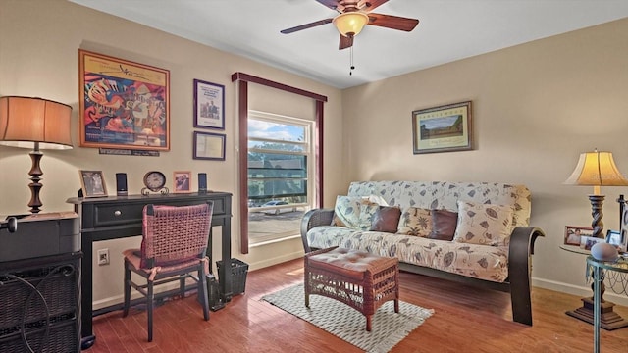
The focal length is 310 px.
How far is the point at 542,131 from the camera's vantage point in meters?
3.01

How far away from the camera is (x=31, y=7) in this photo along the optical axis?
218cm

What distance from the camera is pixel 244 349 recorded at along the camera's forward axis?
192 centimetres

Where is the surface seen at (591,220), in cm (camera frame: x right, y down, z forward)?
(247, 39, 274)

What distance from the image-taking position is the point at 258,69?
3.58 meters

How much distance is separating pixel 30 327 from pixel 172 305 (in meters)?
1.11

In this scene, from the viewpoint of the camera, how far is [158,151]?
2795mm

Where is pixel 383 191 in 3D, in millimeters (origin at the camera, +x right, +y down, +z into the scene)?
(864, 190, 3836)

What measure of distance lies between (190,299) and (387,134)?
3061 mm

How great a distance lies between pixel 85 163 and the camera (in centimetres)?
240

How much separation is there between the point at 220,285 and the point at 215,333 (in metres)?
0.58

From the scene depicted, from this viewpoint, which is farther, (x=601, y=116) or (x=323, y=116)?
(x=323, y=116)

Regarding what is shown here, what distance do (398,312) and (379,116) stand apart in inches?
106

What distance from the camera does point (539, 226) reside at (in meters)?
3.03

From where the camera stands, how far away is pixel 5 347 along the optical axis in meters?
1.48

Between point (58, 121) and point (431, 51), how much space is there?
10.9 feet

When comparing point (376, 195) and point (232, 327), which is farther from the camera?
point (376, 195)

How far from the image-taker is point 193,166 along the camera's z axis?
3.03 m

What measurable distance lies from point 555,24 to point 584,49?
1.26 ft

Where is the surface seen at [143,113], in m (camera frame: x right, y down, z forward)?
(-1.50, -0.56, 2.71)

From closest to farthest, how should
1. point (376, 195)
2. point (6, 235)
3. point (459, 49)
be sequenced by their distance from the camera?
point (6, 235) → point (459, 49) → point (376, 195)

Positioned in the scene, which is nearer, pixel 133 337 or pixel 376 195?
pixel 133 337

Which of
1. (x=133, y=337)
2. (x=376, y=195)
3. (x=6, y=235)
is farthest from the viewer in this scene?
(x=376, y=195)
